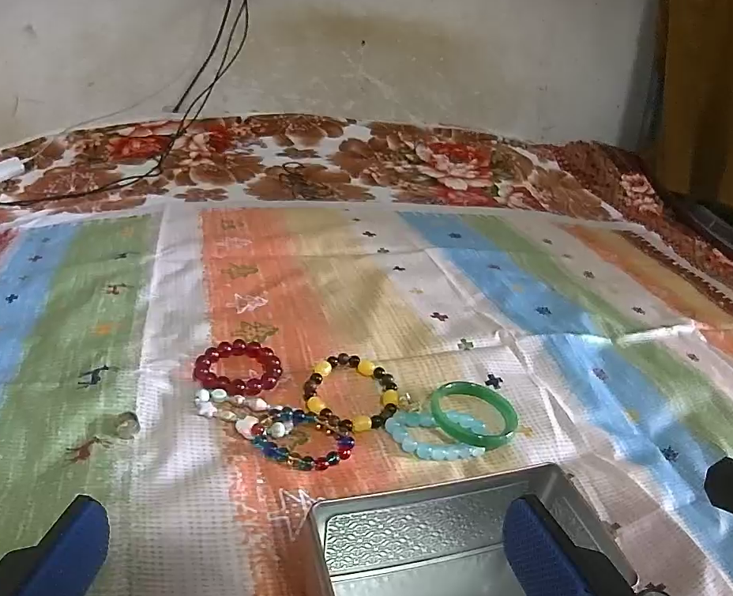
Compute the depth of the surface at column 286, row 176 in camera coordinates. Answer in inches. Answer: 35.1 inches.
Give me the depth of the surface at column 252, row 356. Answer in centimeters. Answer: 41.2 centimeters.
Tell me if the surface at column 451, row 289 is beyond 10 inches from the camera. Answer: Yes.
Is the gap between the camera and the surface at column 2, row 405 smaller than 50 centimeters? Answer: Yes.
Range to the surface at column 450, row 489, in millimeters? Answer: 228 millimeters.
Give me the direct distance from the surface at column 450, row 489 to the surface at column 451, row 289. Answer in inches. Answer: 14.4 inches.
